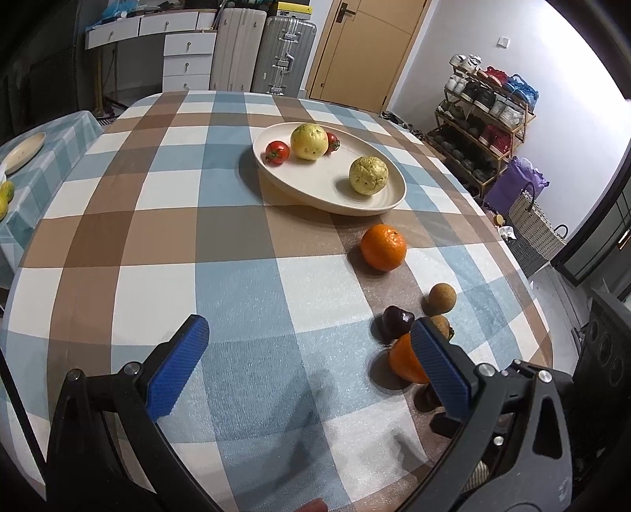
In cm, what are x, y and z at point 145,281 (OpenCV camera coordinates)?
(-16.1, 3.4, 19.8)

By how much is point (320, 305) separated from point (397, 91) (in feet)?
12.983

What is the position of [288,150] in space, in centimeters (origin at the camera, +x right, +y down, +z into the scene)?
(-3.4, -15.6, 36.7)

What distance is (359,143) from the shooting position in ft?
1.522

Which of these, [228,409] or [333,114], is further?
[333,114]

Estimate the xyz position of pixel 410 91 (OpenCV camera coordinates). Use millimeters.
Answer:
(1496, -2317, 2827)

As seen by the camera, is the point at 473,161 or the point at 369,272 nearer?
the point at 369,272

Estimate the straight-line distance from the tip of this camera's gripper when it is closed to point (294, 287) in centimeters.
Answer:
11.5

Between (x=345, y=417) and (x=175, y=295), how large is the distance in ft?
0.623

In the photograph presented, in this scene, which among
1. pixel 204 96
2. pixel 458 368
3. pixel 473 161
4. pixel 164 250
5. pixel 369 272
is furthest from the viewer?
pixel 473 161

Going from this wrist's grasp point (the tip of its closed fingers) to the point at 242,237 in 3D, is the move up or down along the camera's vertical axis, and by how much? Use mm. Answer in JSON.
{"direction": "up", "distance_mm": 46}

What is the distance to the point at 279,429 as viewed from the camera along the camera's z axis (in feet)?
0.499

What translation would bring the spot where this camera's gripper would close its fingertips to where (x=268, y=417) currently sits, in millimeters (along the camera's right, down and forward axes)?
(-32, 100, 26)

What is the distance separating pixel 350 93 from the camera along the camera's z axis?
2.971m

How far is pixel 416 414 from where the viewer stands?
18.1 centimetres

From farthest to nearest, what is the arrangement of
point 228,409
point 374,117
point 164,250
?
point 374,117 → point 164,250 → point 228,409

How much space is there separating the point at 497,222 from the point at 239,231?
3.949 feet

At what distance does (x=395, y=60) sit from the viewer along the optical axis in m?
2.573

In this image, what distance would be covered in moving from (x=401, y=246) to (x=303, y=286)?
0.396 ft

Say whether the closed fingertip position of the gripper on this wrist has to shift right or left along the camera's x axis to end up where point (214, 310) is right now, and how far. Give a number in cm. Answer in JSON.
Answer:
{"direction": "left", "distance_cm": 8.7}

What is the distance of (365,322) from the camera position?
0.784 ft

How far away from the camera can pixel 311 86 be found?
9.134ft

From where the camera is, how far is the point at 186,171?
1.038 feet

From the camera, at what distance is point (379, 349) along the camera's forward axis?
0.223 m

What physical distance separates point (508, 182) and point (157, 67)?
361.3cm

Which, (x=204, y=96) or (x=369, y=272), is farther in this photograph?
(x=204, y=96)

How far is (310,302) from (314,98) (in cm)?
343.3
